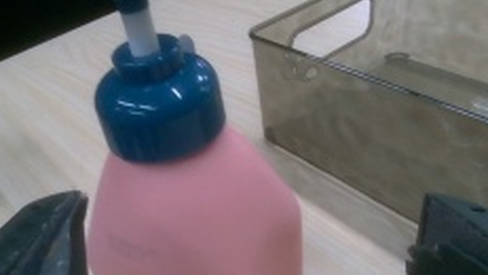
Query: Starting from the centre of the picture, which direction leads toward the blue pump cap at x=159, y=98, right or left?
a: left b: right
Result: a
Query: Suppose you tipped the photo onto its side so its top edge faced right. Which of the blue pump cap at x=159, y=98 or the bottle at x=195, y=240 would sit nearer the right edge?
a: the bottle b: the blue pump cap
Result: b
